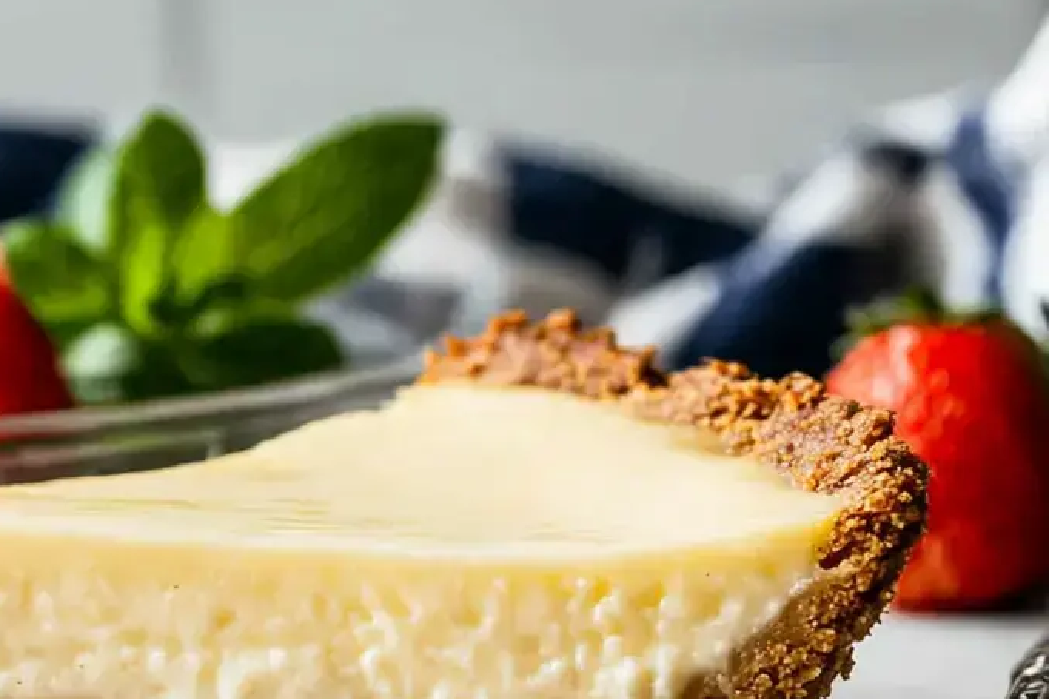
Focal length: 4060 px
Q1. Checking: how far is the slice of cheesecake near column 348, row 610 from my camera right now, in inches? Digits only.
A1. 15.7

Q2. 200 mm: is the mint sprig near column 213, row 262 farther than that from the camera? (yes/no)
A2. Yes

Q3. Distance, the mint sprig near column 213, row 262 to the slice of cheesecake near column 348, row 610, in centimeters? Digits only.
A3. 13.8

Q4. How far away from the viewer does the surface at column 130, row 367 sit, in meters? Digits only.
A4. 0.516

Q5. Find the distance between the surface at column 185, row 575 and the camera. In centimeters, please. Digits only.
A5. 40.1

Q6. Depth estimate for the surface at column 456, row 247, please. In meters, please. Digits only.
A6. 0.669

